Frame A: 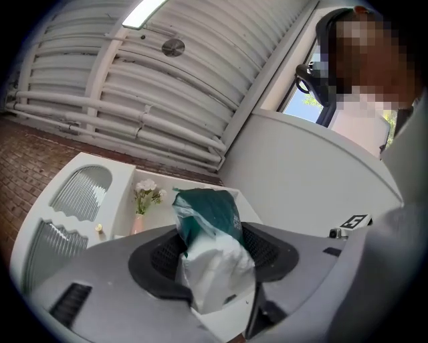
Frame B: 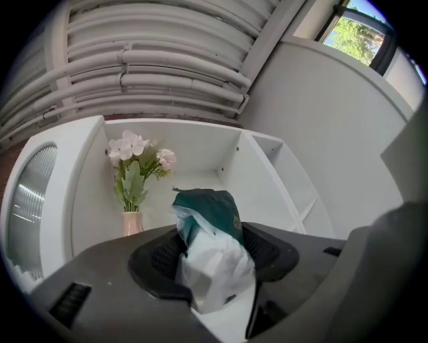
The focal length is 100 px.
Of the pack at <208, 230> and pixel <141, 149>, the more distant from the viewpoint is pixel <141, 149>.
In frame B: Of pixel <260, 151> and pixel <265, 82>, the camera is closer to pixel <260, 151>.
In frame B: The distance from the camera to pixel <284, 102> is 66.9 cm.
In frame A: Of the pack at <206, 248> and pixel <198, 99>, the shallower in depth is the pack at <206, 248>.
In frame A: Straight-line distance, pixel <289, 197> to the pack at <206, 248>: 92.3 cm.
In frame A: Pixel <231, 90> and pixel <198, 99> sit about 50.1 cm from each other.
